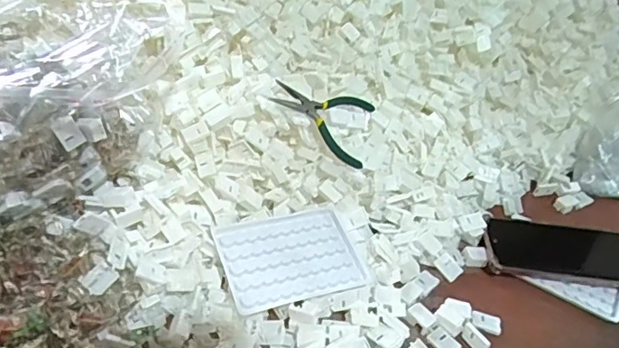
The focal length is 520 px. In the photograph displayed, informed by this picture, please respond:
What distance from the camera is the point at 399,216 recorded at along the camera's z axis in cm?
56.6

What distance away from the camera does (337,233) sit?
51.7 centimetres

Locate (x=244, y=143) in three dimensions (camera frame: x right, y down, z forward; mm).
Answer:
(-68, -32, 540)

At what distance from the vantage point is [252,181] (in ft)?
1.834

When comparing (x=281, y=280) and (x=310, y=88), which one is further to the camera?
(x=310, y=88)

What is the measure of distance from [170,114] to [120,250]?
0.503 feet

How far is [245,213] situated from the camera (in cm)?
54.0

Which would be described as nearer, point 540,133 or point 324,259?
point 324,259

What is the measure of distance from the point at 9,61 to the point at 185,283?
24.9cm

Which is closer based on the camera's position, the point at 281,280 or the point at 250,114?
the point at 281,280

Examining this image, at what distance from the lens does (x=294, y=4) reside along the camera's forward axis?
680 millimetres

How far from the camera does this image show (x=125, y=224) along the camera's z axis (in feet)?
1.542

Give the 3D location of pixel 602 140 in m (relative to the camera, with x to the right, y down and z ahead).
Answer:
(0.390, -0.045, 0.688)

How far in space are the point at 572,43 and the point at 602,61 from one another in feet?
0.251

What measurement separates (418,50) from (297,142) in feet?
0.740

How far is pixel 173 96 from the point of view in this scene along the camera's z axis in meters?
0.548

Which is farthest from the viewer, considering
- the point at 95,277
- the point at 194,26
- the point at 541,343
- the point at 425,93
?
the point at 425,93

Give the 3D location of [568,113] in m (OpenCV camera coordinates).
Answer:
(0.357, -0.084, 0.713)

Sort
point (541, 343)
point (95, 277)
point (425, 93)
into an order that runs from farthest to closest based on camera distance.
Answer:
1. point (425, 93)
2. point (541, 343)
3. point (95, 277)

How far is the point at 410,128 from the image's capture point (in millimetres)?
631

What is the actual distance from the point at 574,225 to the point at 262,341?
1.330 feet

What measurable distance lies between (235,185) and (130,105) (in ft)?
0.444

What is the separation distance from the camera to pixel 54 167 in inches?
17.73
